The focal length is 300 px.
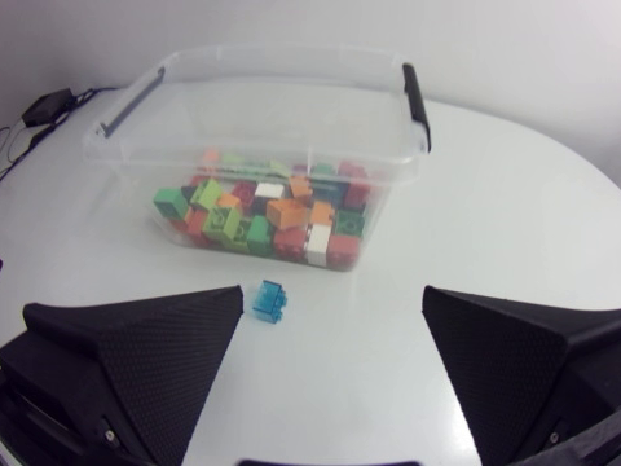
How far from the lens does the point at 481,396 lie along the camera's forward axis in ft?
0.20

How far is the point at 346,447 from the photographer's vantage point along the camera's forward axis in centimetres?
21.3

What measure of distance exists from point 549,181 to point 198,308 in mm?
567

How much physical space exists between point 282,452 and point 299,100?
0.36 m

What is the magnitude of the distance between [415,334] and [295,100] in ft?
0.94

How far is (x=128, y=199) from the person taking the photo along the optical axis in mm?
390

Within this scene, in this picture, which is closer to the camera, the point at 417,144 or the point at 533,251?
the point at 417,144

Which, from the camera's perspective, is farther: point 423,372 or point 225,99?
point 225,99

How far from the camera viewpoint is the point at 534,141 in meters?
0.46

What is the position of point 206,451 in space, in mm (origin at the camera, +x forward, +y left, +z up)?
(209, 103, -206)

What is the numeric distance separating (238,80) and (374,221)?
0.751 ft

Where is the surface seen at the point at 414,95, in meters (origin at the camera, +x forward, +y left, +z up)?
(0.199, -0.079, 0.106)

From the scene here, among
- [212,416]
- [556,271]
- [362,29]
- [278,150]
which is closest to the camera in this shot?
[278,150]

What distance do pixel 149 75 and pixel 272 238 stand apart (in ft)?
0.78

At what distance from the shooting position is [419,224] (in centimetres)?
35.0

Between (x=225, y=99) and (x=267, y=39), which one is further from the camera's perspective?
(x=267, y=39)

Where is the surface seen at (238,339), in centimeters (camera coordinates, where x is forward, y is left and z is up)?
(27.7, 7.3, -10.7)

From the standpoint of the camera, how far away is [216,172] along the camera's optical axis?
20.5 cm

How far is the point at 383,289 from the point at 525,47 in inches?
21.31

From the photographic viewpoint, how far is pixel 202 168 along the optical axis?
0.20 m

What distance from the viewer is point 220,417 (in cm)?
23.0

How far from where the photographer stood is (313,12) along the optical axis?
443 mm

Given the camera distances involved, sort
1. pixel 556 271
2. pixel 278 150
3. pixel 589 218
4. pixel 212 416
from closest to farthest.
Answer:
pixel 278 150 → pixel 212 416 → pixel 556 271 → pixel 589 218
